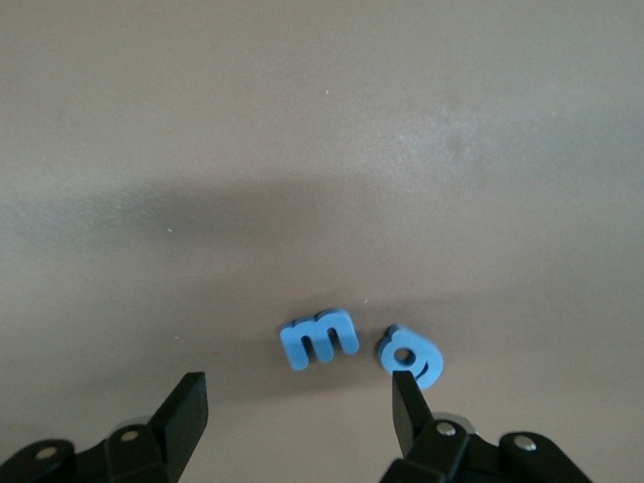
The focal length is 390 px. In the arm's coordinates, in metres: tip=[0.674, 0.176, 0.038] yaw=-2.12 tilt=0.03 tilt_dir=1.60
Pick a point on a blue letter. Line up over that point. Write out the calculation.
Blue letter: at (336, 319)
Where the gripper would land: (304, 349)
Error right in the image ≈ 0.016 m
Error up in the image ≈ 0.016 m
Image right, in the arm's axes = (cos(yaw), sin(yaw)) = (cos(-2.12), sin(-2.12)) = (-0.522, -0.853)
Image up, in the arm's axes = (-sin(yaw), cos(yaw)) = (0.853, -0.522)
Move = error right × image right + error up × image up = 0.016 × (-0.522, -0.853) + 0.016 × (0.853, -0.522) = (0.005, -0.022) m
Goal = tip + move = (0.674, 0.176) + (0.005, -0.022) = (0.679, 0.154) m
Distance to move = √(0.005² + (-0.022)²) = 0.023 m
Lined up before the move (within 0.02 m)? 0.023 ≥ 0.02, so no
